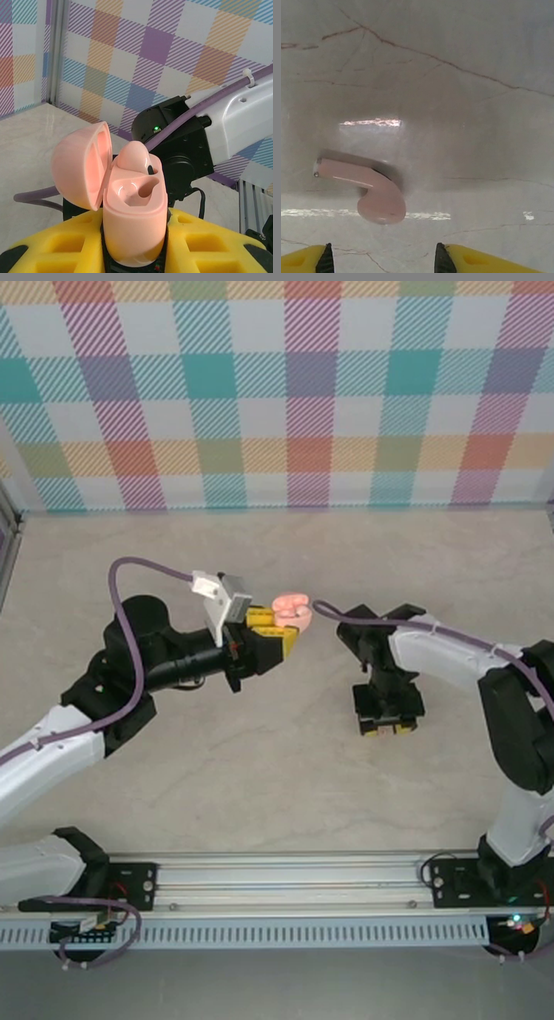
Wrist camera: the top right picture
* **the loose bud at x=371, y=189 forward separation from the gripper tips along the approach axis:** 1.6 centimeters
